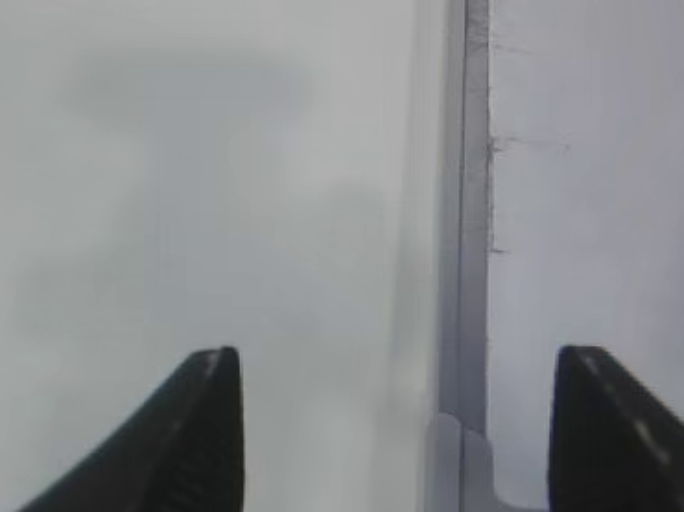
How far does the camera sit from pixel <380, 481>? Somewhere near 29.5 cm.
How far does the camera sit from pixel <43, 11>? Somewhere near 38.4 cm.
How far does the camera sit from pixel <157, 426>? Somewhere near 9.7 cm.
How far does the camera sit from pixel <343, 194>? Somewhere near 34.4 cm.
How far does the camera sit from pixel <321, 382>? Somewhere near 30.9 cm.
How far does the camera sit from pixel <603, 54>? Somewhere near 37.3 cm.
